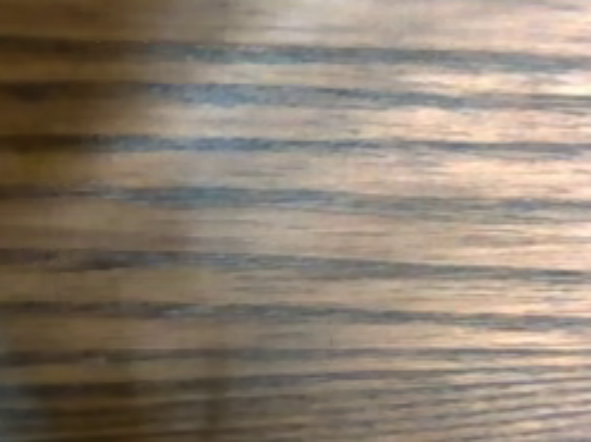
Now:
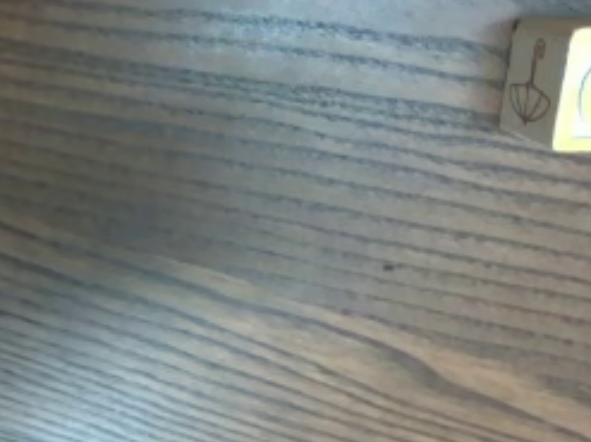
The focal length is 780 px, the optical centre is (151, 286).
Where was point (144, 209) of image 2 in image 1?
out of view
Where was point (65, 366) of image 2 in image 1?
out of view
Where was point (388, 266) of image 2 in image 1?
out of view
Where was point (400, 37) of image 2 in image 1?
out of view
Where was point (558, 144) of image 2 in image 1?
out of view
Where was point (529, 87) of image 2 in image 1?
out of view
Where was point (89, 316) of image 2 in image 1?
out of view
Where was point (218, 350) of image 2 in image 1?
out of view
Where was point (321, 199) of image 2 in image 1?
out of view
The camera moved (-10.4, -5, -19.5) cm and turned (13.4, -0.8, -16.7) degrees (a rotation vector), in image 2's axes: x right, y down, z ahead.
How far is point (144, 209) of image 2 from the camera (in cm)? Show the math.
Same point in image 1: out of view, so can't triangulate
Depth ≈ 23.0 cm
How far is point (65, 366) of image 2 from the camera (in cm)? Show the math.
Same point in image 1: out of view, so can't triangulate
Depth ≈ 24.8 cm
